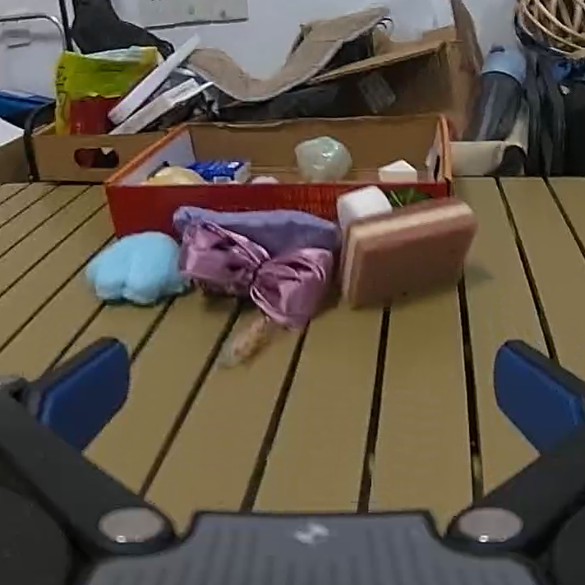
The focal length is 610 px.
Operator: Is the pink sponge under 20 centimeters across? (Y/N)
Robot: Y.
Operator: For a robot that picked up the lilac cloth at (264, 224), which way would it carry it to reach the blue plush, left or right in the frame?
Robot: Left.
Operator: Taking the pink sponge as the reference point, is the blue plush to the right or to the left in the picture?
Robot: Left.
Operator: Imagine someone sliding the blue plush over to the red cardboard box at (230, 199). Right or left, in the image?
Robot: Right.
